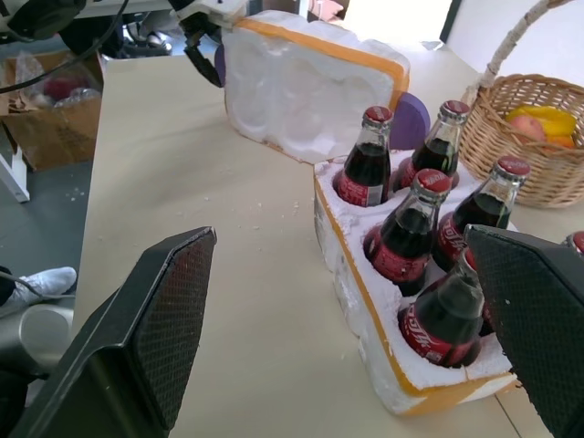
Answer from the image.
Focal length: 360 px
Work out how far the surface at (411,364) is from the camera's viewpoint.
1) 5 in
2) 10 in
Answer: 2
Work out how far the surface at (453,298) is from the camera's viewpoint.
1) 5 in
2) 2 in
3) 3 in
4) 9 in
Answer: 4
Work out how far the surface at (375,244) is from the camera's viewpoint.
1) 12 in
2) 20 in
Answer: 1
